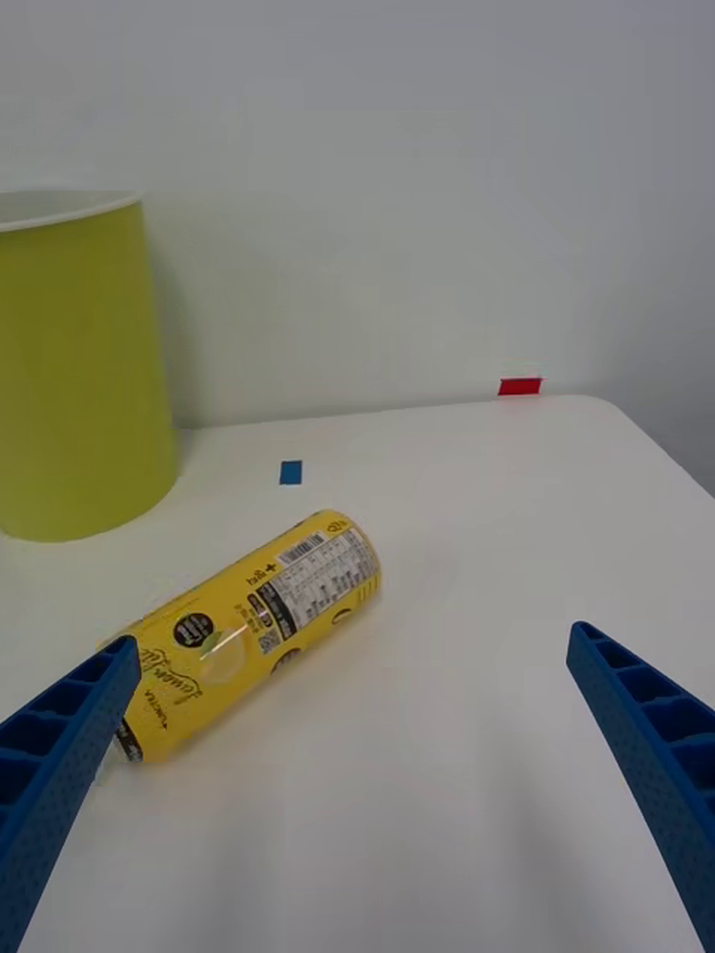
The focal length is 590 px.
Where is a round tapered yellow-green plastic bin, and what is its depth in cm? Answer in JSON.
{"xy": [85, 419], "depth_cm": 41.0}
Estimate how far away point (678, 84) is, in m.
0.48
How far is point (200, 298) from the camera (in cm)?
54.0
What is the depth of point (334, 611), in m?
0.33
